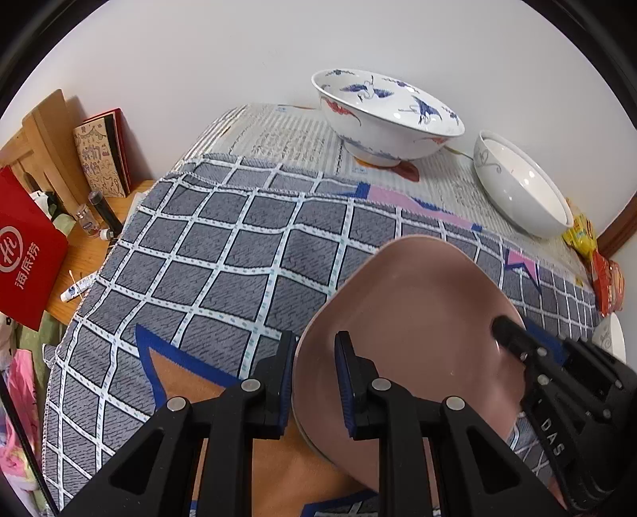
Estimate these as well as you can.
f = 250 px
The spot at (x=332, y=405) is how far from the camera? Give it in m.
0.110 m

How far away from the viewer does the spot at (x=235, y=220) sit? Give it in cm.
18.6 cm

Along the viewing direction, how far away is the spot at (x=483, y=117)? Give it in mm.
261 mm

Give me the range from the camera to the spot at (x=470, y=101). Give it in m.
0.248 m

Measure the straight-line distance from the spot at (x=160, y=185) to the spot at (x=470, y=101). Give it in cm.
43.7 cm

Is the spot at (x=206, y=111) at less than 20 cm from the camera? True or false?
False

